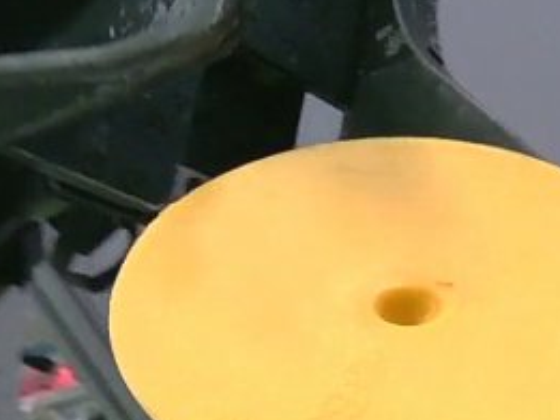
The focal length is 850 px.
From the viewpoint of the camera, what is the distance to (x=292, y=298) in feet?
0.36

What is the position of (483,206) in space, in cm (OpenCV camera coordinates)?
(3.0, -0.1, 12.4)

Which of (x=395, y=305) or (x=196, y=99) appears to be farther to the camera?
(x=196, y=99)

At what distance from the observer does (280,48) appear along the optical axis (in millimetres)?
233

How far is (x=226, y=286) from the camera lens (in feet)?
0.37

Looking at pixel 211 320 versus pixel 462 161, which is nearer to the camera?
pixel 211 320

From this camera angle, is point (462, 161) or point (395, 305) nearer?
point (395, 305)

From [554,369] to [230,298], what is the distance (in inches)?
1.65

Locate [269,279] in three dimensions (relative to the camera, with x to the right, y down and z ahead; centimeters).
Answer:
(-0.1, 0.9, 11.3)

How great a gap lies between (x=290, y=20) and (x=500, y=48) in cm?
35.8

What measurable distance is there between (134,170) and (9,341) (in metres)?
0.20

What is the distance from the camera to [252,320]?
10.7 centimetres

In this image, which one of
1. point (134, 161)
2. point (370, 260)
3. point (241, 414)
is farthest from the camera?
point (134, 161)

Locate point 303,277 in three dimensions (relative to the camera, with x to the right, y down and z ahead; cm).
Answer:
(0.3, 0.9, 11.4)

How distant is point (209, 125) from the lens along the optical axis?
0.747 feet

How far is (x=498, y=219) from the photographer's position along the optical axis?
121 mm

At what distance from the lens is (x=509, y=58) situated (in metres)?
0.56

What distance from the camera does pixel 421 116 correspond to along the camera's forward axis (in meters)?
0.21

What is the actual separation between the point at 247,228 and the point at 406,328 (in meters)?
0.03

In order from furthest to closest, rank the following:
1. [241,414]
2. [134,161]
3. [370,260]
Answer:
[134,161]
[370,260]
[241,414]

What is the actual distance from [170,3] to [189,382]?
0.07m

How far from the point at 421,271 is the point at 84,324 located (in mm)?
586

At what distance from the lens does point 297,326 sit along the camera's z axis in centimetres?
10.5
